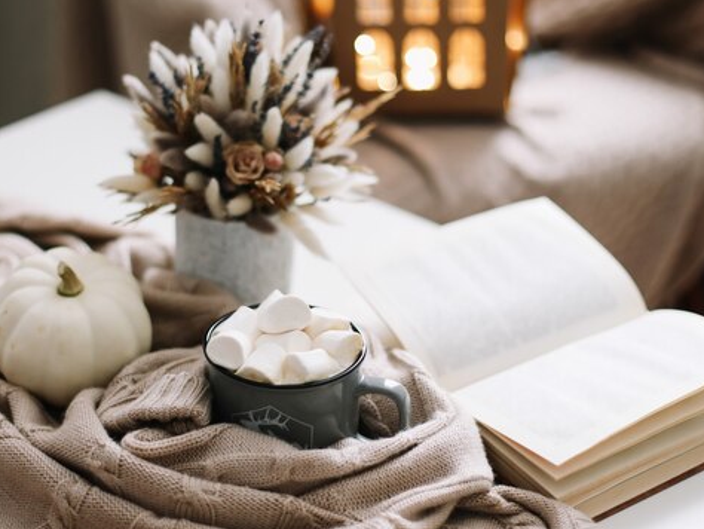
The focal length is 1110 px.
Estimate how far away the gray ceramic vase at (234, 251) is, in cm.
100.1
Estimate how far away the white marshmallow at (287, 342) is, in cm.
78.9
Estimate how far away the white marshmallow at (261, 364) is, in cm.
76.4
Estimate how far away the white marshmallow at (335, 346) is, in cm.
78.2
